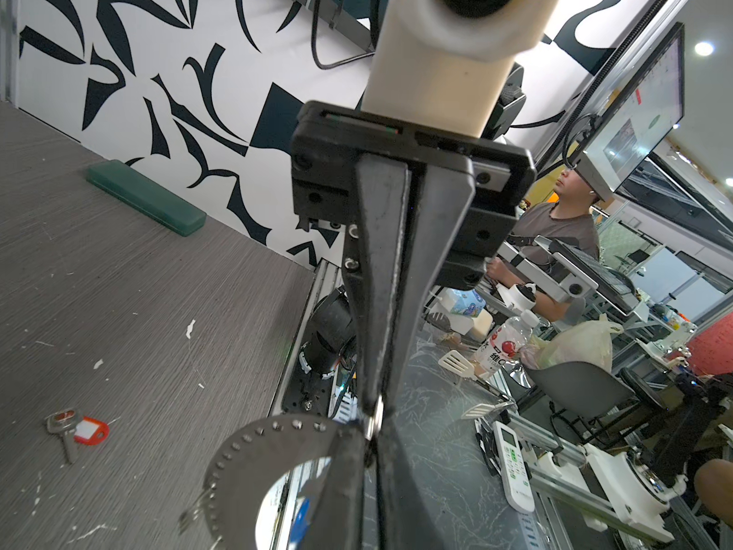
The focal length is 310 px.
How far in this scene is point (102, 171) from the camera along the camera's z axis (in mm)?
556

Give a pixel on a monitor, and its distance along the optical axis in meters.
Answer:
(635, 113), 0.512 meters

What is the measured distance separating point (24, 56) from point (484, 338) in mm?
1216

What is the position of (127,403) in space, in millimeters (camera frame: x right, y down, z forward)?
(-273, 136, 357)

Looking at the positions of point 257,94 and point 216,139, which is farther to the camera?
point 216,139

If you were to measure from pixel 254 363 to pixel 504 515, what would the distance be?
480mm

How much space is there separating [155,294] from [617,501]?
98.9cm

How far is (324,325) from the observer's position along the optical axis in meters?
0.461

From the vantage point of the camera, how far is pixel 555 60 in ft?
1.886

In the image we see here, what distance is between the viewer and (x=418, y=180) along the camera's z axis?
0.360 feet

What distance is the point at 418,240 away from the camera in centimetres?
10.1

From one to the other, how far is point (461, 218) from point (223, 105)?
69.4 centimetres

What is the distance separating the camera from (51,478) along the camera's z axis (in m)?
0.288

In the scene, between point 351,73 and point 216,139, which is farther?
point 216,139

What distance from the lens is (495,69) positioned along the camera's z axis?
0.105 meters

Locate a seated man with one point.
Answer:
(569, 228)

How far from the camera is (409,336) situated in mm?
94

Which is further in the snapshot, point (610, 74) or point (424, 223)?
point (610, 74)

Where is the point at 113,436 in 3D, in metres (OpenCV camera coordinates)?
(-0.266, 0.158, 0.331)
